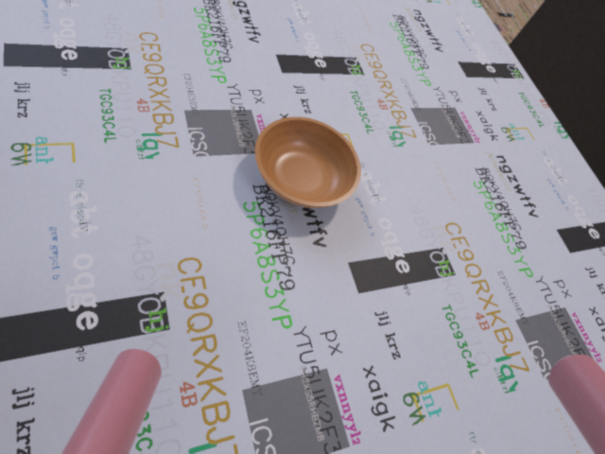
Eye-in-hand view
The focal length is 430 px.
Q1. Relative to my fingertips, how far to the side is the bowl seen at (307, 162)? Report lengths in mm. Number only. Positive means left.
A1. +13

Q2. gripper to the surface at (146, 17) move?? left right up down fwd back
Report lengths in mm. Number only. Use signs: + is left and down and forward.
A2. +148, -89, +310

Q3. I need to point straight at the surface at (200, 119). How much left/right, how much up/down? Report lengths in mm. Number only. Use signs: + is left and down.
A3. +94, -19

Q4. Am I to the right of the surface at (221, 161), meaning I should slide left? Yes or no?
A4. yes

